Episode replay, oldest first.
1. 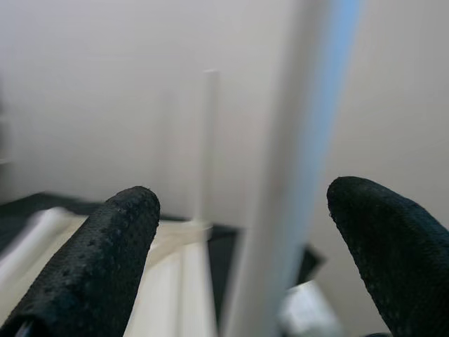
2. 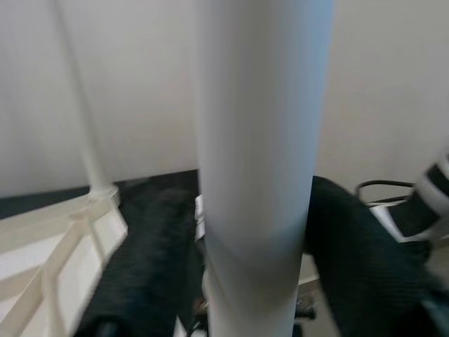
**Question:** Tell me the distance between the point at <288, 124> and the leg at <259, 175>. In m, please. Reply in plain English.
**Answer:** Straight-line distance, the point at <288, 124> to the leg at <259, 175>: 0.013 meters.

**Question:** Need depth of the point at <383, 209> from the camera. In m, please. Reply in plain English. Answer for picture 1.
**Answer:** Looking through the camera, the point at <383, 209> is about 0.076 meters away.

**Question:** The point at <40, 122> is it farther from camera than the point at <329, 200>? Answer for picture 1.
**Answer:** Yes

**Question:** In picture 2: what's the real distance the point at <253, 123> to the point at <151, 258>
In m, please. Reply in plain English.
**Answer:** As the crow flies, the point at <253, 123> to the point at <151, 258> is 0.036 meters.

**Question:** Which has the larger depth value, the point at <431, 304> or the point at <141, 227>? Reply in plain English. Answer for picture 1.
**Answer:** Seen from the camera, of the point at <431, 304> and the point at <141, 227> the further one is the point at <141, 227>.

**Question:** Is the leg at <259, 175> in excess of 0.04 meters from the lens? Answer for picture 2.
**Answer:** Yes

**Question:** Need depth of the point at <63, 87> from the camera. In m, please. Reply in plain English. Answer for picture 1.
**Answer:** From where the picture was taken, the point at <63, 87> is about 0.823 meters away.

